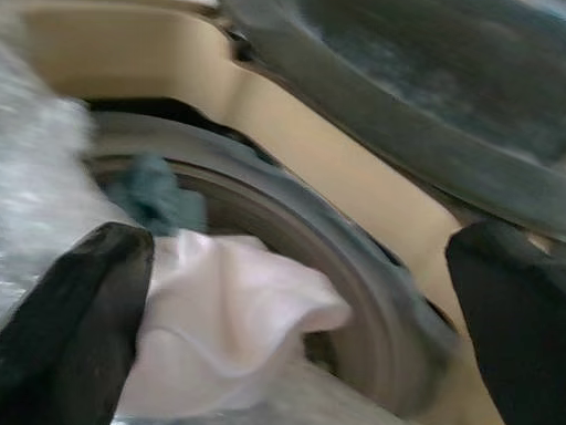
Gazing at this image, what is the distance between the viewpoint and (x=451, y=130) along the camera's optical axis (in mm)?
384

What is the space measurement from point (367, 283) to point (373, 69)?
20.9 cm

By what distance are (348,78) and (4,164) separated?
0.335 meters

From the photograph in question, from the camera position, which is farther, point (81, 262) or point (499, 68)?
point (499, 68)

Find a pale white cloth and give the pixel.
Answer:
(234, 318)

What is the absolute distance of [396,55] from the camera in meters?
0.411

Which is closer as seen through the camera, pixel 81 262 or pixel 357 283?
pixel 81 262

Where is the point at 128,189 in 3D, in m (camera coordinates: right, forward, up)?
(-0.158, 0.450, 0.023)

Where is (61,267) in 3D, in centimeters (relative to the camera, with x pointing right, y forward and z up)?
(-3.6, 7.1, -0.9)

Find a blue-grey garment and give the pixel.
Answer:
[152,190]

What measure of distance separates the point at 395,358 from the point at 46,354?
394 mm

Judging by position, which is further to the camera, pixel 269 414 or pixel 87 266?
pixel 269 414

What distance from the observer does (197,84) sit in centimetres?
48.2

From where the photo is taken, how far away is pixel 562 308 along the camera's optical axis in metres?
0.067

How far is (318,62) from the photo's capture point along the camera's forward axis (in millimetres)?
434

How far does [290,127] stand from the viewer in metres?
0.468

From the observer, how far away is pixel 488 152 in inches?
14.74

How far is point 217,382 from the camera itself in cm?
9.8

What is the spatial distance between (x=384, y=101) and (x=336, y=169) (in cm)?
8.4
